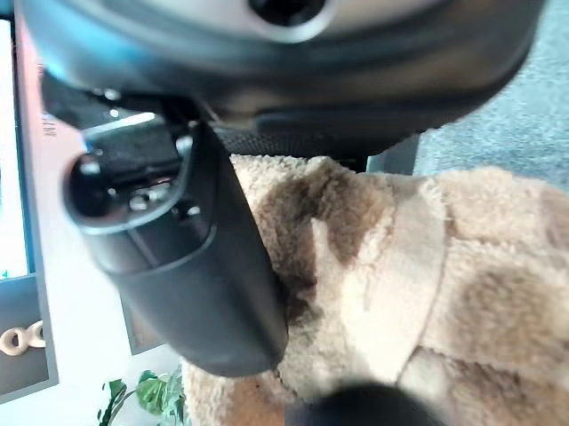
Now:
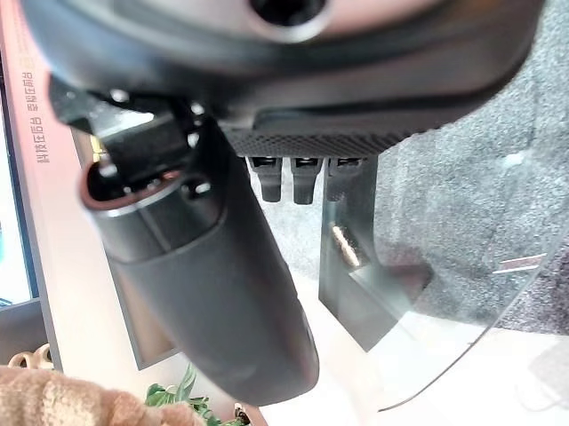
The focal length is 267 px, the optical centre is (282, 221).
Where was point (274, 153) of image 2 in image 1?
on the gripper
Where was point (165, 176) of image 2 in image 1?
moved
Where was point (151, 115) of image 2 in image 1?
moved
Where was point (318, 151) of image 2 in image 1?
on the gripper
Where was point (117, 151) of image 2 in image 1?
on the gripper
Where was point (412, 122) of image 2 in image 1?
on the gripper
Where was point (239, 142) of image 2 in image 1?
on the gripper
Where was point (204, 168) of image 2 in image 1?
on the gripper
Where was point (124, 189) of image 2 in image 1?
on the gripper
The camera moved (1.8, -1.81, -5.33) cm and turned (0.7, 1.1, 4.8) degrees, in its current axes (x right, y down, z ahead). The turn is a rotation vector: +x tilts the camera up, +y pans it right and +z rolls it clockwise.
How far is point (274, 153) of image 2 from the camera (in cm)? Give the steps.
In image 1: it moves with the camera, so can't triangulate
Depth by eye: about 9.0 cm
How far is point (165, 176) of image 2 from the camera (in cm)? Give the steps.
In image 1: it moved, so can't triangulate
Depth by eye: about 5.7 cm
